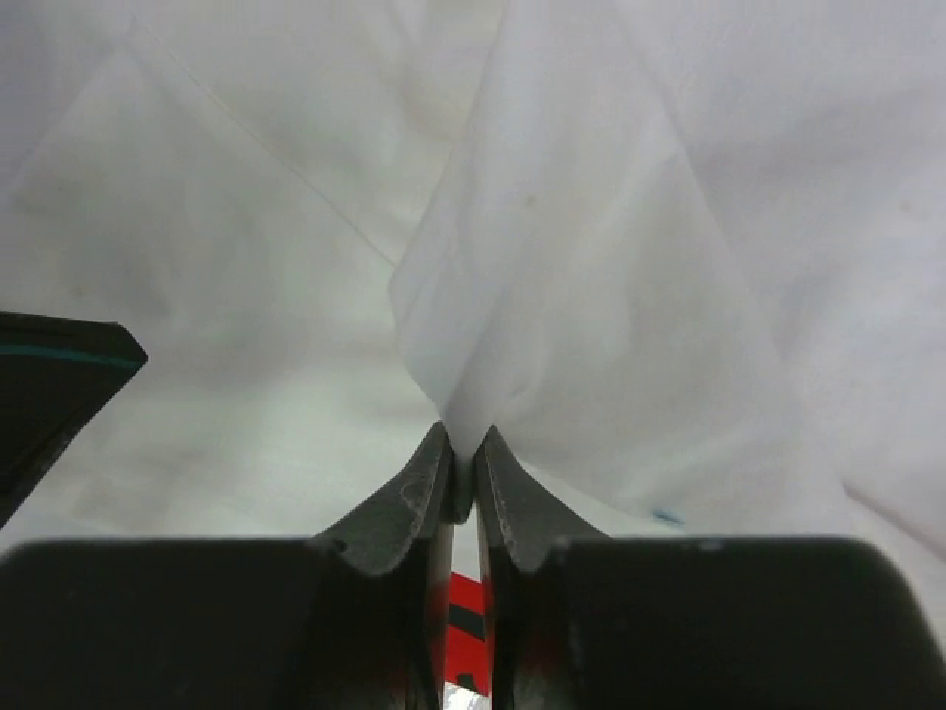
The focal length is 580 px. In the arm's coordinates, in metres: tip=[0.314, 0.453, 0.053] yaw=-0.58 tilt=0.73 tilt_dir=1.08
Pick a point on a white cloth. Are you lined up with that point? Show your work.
White cloth: at (671, 272)
Where the gripper would land if lowered straight down: (469, 413)
Gap right in the image ≈ 0.058 m
Gap up in the image ≈ 0.041 m
Image right, in the arm's axes = (cos(yaw), sin(yaw)) = (cos(-0.58), sin(-0.58)) = (0.836, -0.548)
Image up, in the arm's axes = (-sin(yaw), cos(yaw)) = (0.548, 0.836)
Move = gap right · image right + gap up · image up = 0.058 · (0.836, -0.548) + 0.041 · (0.548, 0.836) = (0.071, 0.002) m
Goal = tip + move = (0.314, 0.453) + (0.071, 0.002) = (0.385, 0.455) m
Distance to move = √(0.071² + 0.002²) = 0.071 m
Lined up (within 0.02 m)? 0.071 ≥ 0.02, so no
